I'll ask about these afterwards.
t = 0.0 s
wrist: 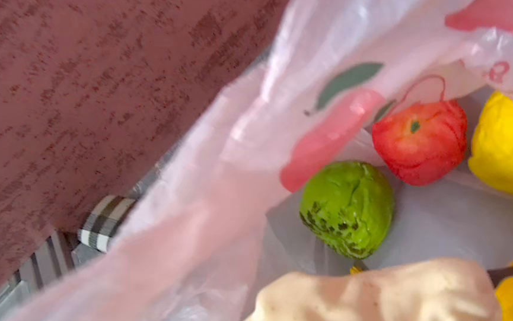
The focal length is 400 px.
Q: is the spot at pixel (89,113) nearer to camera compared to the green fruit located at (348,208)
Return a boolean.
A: False
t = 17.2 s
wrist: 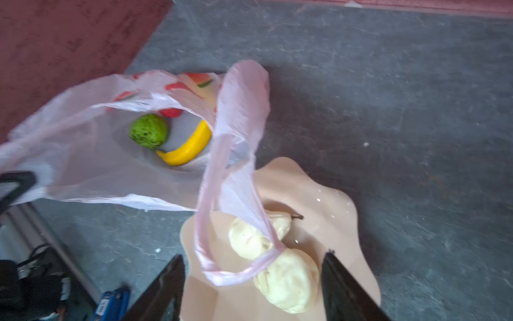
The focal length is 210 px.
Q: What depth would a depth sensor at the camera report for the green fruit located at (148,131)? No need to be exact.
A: 43 centimeters.
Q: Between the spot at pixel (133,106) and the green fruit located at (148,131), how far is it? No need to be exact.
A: 16 centimeters.
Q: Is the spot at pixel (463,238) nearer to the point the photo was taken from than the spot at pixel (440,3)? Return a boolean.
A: True
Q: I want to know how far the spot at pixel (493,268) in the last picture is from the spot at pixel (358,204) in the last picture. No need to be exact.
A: 15 centimeters.
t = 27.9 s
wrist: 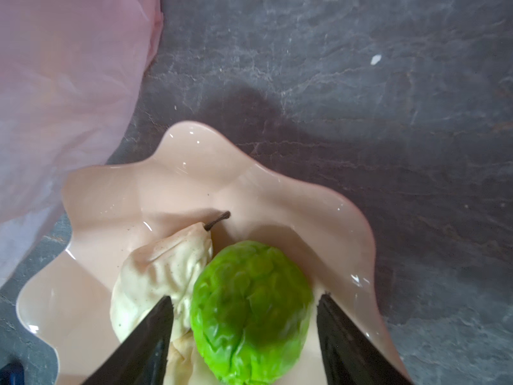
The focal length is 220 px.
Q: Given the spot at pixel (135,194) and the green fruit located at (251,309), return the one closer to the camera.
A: The green fruit located at (251,309).
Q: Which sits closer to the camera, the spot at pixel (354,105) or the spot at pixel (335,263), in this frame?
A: The spot at pixel (335,263).
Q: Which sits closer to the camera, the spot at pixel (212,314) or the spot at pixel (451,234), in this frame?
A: The spot at pixel (212,314).
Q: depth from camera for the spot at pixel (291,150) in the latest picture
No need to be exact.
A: 18 centimeters.
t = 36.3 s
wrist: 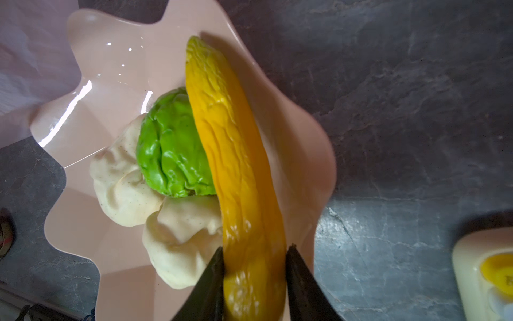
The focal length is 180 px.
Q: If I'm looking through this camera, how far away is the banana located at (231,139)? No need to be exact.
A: 8 centimeters.
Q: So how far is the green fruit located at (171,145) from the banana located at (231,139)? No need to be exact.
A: 4 centimeters.
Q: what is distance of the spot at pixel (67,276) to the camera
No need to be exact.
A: 31 centimeters.
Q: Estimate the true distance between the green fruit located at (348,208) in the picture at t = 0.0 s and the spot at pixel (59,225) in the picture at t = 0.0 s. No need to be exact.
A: 43 centimeters.
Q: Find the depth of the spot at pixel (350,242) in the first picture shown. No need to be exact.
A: 29 centimeters.
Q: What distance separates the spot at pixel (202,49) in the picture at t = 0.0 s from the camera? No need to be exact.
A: 54 centimeters.
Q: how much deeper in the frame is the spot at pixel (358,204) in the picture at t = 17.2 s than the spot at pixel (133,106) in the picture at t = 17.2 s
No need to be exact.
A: 6 centimeters.
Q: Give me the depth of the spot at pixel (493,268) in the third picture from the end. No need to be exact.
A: 27 centimeters.
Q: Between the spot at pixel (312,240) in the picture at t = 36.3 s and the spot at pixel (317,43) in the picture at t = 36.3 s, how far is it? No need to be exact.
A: 13 centimeters.
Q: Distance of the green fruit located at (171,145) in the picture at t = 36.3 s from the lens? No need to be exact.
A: 10 centimeters.
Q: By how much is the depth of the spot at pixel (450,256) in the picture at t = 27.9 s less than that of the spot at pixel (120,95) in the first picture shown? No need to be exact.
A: 37 centimeters.
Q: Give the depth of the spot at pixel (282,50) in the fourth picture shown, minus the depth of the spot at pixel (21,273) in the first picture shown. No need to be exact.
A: -42 centimeters.
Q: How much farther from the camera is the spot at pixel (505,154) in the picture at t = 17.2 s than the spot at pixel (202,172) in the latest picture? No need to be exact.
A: 20 centimeters.
